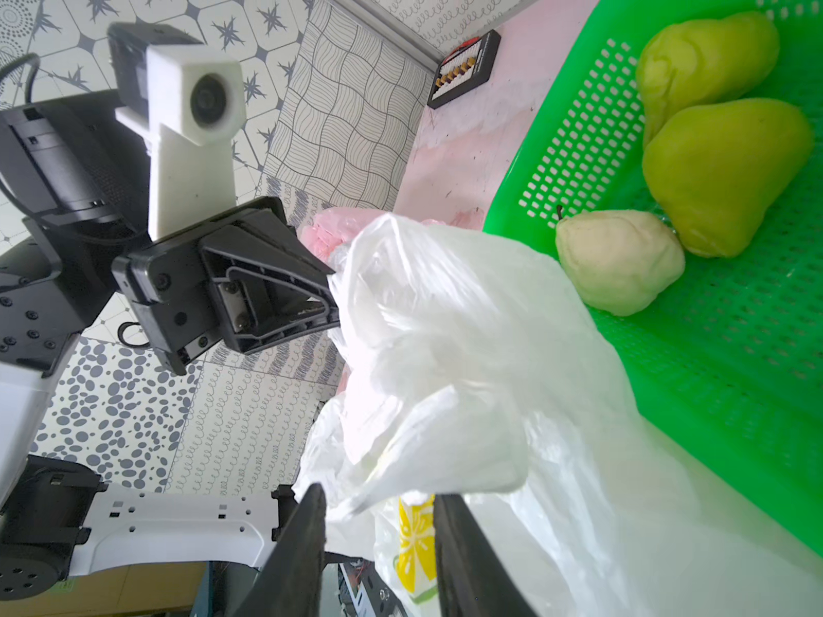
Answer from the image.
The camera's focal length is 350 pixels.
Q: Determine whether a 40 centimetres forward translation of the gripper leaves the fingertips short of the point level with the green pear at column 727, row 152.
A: no
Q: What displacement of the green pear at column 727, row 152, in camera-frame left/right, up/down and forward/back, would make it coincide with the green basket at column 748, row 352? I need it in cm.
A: right: 3.1; down: 10.9; forward: 1.8
